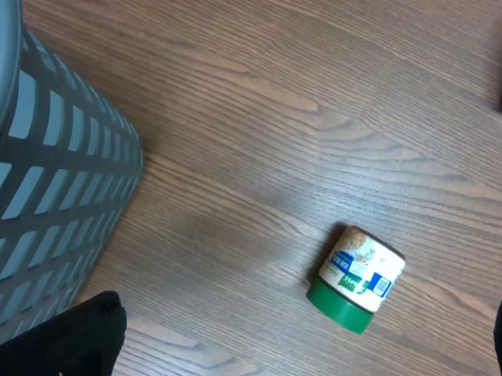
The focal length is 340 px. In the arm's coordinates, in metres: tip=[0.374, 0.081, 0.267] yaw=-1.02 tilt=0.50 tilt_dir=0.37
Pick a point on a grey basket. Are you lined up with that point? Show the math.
Grey basket: pixel (48, 152)
Going straight down, the gripper lands at: (266, 230)
Gap right in the image ≈ -0.102 m
Gap up in the image ≈ 0.051 m
Image right, in the arm's axes = (cos(yaw), sin(yaw)) = (cos(-1.02), sin(-1.02)) = (0.523, -0.852)
Image up, in the arm's axes = (-sin(yaw), cos(yaw)) = (0.852, 0.523)
Move = gap right · image right + gap up · image up = -0.102 · (0.523, -0.852) + 0.051 · (0.852, 0.523) = (-0.010, 0.114) m
Target = tip + move = (0.374, 0.081) + (-0.010, 0.114) = (0.364, 0.195) m
Distance to move = √((-0.010)² + 0.114²) = 0.114 m
Lined up (within 0.02 m)? 0.114 ≥ 0.02, so no
